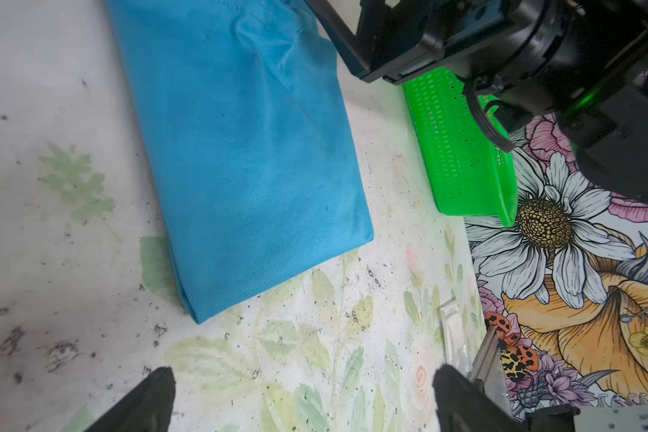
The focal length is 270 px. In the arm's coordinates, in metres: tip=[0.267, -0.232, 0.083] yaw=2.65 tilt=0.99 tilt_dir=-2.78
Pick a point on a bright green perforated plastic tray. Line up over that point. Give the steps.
Bright green perforated plastic tray: at (470, 170)
Going straight down, the gripper lands at: (206, 350)
Gap right in the picture ≈ 0.360 m
Gap up in the picture ≈ 0.194 m
Picture right, in the arm's axes = (cos(yaw), sin(yaw)) = (cos(2.65), sin(2.65)) = (-0.882, 0.472)
Picture up, in the arm's axes = (-sin(yaw), cos(yaw)) = (-0.472, -0.882)
Move = gap right * picture right + gap up * picture up = 0.360 * (-0.882, 0.472) + 0.194 * (-0.472, -0.882) = (-0.409, -0.001) m
Goal = tip + move = (0.267, -0.232) + (-0.409, -0.001) = (-0.142, -0.233) m
Length of the move = sqrt((-0.409)^2 + (-0.001)^2) = 0.409 m
Lined up before moving (within 0.02 m)? 0.409 >= 0.02, so no
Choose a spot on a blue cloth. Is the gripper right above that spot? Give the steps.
Blue cloth: at (231, 65)
Going straight down, the gripper lands at: (206, 350)
Gap right in the picture ≈ -0.009 m (measured parallel to the ground, though from here the point appears right of the landing spot)
Gap up in the picture ≈ 0.152 m
Picture right, in the arm's axes = (cos(yaw), sin(yaw)) = (cos(2.65), sin(2.65)) = (-0.882, 0.472)
Picture up, in the arm's axes = (-sin(yaw), cos(yaw)) = (-0.472, -0.882)
Move = gap right * picture right + gap up * picture up = -0.009 * (-0.882, 0.472) + 0.152 * (-0.472, -0.882) = (-0.064, -0.138) m
Goal = tip + move = (0.267, -0.232) + (-0.064, -0.138) = (0.203, -0.370) m
Length of the move = sqrt((-0.064)^2 + (-0.138)^2) = 0.152 m
Lined up (within 0.02 m)? 0.152 >= 0.02, so no
